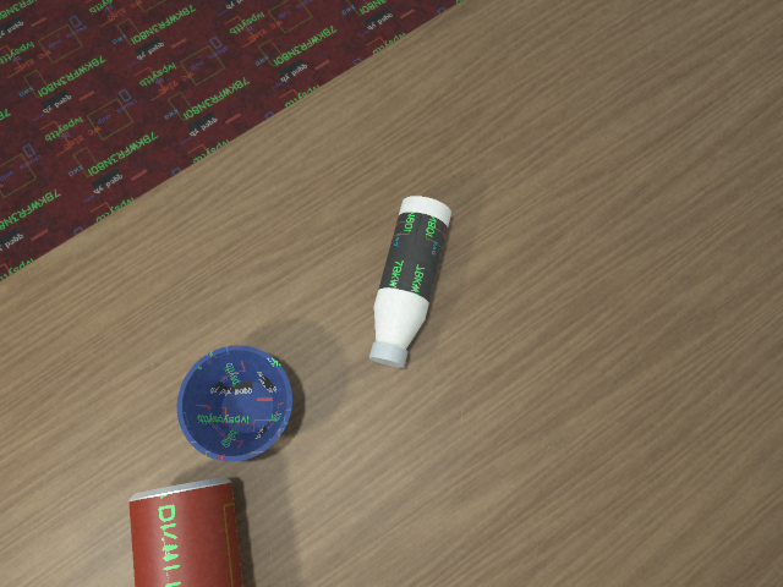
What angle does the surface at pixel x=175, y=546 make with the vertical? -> About 83°.
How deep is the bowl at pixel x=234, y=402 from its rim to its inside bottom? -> About 4.4 cm.
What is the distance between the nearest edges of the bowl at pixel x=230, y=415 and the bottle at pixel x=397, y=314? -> About 6.9 cm.
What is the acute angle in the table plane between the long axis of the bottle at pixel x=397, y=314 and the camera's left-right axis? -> About 76°.
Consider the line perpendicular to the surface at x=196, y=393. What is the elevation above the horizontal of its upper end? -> About 22°.
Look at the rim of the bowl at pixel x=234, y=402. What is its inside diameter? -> About 8.1 cm.
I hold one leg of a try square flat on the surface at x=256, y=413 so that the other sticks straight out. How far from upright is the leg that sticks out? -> About 0°.
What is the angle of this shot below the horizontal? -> About 75°.
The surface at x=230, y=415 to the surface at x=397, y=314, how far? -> About 16.3 cm.
